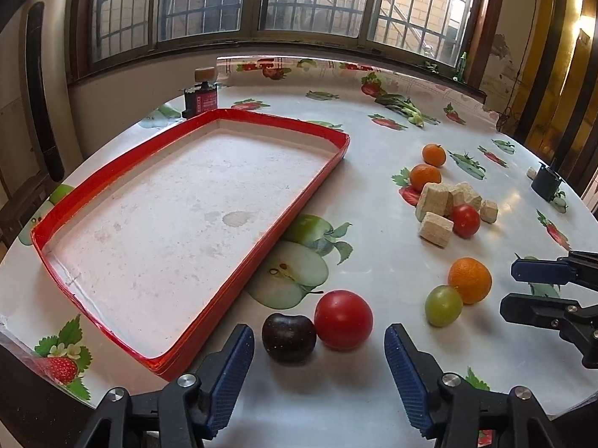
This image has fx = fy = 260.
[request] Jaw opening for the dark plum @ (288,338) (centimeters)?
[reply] About 3 centimeters.
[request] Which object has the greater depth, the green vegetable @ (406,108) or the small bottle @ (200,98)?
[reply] The green vegetable.
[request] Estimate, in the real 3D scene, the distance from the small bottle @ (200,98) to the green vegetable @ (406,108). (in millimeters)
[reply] About 440 millimeters.
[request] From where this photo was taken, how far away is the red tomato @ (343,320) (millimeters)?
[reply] About 128 millimeters.
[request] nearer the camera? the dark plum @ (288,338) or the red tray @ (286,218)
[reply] The dark plum.
